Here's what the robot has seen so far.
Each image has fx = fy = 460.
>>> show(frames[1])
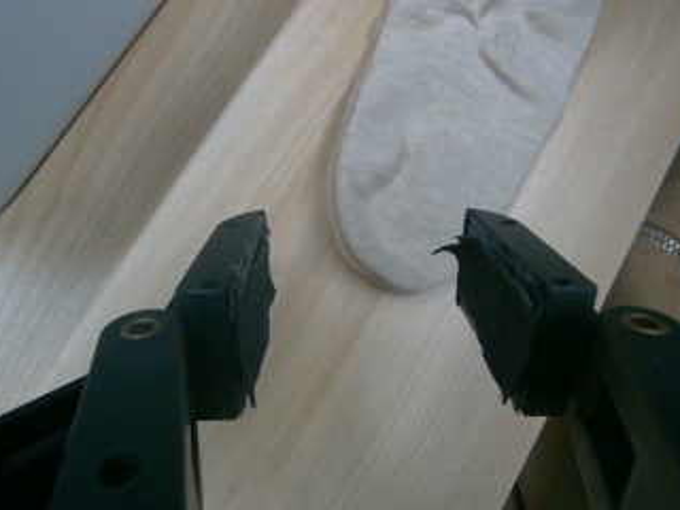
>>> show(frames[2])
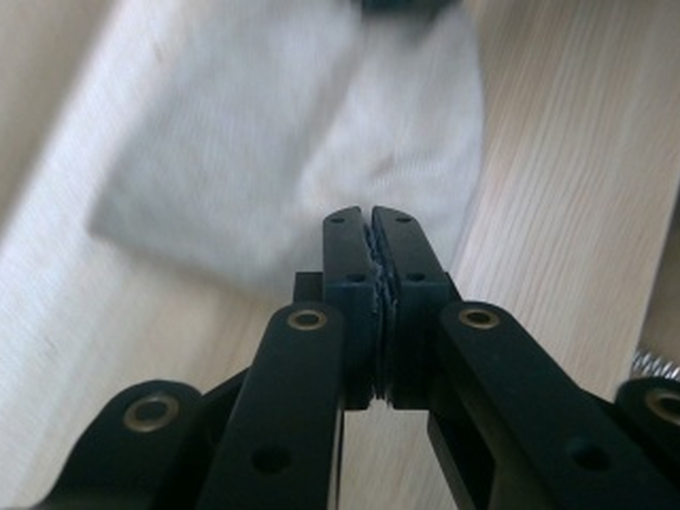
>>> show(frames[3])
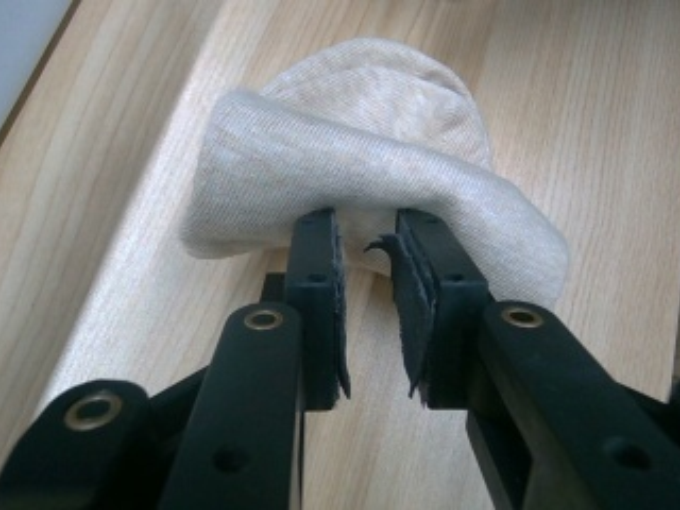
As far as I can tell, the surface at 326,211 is 97 millimeters from the camera.
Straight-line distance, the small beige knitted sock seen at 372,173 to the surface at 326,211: 13 millimeters.
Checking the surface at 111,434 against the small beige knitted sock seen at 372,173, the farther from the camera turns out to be the small beige knitted sock seen at 372,173.
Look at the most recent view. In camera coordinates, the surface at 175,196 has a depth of 142 millimeters.
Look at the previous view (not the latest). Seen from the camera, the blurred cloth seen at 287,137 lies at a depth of 116 millimeters.
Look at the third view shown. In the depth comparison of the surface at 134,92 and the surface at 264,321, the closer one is the surface at 264,321.
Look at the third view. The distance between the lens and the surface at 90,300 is 132 millimeters.
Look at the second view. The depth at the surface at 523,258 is 135 millimeters.
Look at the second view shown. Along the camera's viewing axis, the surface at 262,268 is 112 millimeters out.
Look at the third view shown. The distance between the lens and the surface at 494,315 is 72 millimeters.
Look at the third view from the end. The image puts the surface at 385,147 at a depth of 188 millimeters.
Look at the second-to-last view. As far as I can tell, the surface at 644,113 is 147 millimeters from the camera.
